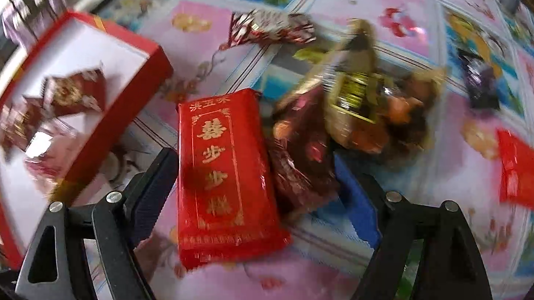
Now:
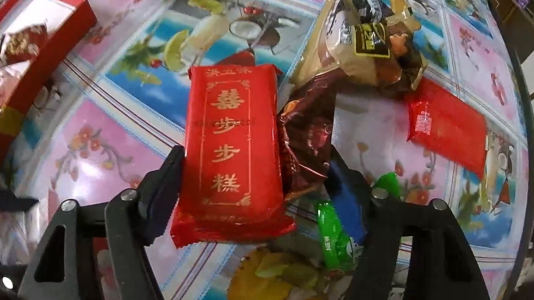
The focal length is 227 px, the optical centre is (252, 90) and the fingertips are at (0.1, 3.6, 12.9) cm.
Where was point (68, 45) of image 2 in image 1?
[140, 101]
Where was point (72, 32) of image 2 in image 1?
[145, 86]
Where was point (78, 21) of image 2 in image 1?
[152, 72]
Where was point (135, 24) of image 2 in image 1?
[230, 81]
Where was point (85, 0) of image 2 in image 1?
[159, 46]
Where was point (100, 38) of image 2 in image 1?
[184, 96]
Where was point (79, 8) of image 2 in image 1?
[153, 56]
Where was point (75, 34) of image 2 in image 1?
[149, 88]
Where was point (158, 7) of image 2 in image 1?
[256, 60]
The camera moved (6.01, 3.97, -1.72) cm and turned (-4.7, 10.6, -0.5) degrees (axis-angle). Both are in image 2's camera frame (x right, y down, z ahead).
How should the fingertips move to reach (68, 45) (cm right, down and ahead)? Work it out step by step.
Same point in image 1: (140, 101)
Lens distortion: too large to triangulate
Depth by eye ≈ 16.0 cm
Right of the camera ≈ -17.6 cm
Down from the camera ≈ -4.3 cm
From the fingertips = (right, down, depth) − fingertips = (-17.6, -4.3, 16.0) − (0.1, 3.6, 12.9) = (-17.7, -7.9, 3.1) cm
Between the fingers? no
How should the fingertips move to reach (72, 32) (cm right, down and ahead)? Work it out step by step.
Same point in image 1: (145, 86)
Lens distortion: too large to triangulate
Depth by eye ≈ 16.0 cm
Right of the camera ≈ -17.2 cm
Down from the camera ≈ -5.5 cm
From the fingertips = (right, down, depth) − fingertips = (-17.2, -5.5, 16.0) − (0.1, 3.6, 12.9) = (-17.3, -9.1, 3.1) cm
Between the fingers? no
